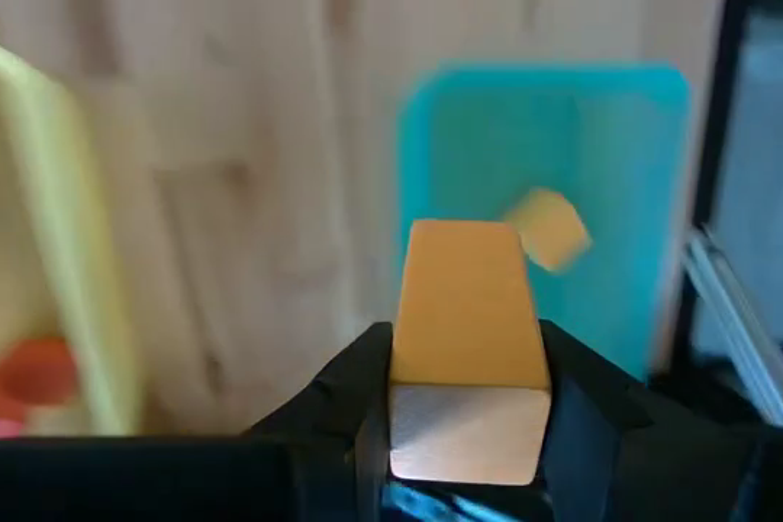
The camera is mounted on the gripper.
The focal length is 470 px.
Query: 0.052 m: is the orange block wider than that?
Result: No.
